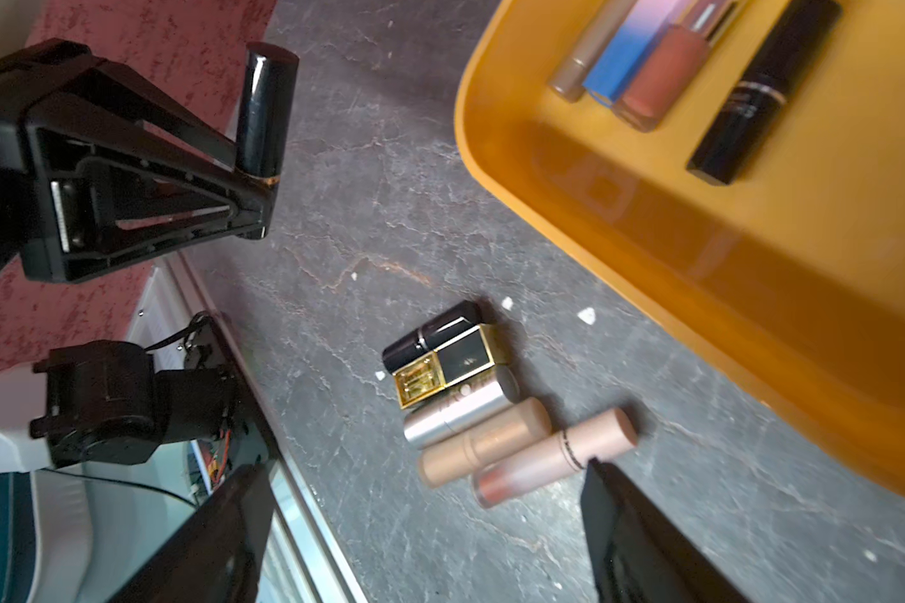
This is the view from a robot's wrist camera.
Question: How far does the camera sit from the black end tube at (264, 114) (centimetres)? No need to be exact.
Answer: 17 centimeters

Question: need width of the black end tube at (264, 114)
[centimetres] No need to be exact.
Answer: 2 centimeters

